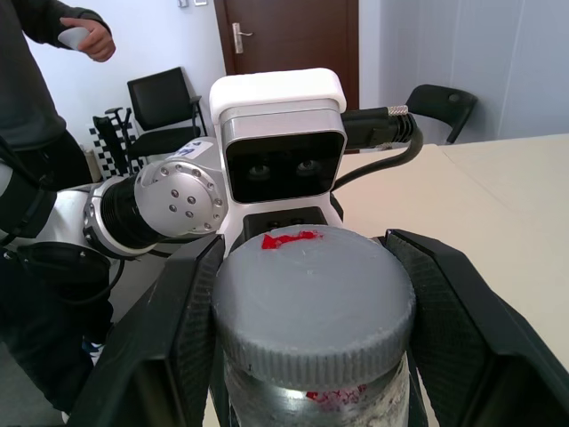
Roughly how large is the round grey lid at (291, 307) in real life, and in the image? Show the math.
True size ≈ 4.3 cm
Opposite edges: (213, 307), (413, 307)
Apparent size = 413 - 213 = 200 px
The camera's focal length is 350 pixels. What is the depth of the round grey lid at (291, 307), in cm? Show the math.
Depth = focal length · true size / apparent size = 350 · 4.3 / 200 = 7.5 cm
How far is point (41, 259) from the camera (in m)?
0.267
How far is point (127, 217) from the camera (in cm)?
25.2
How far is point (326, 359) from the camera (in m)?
0.064
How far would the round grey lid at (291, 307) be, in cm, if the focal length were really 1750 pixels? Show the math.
Depth = focal length · true size / apparent size = 1750 · 4.3 / 200 = 37.6 cm
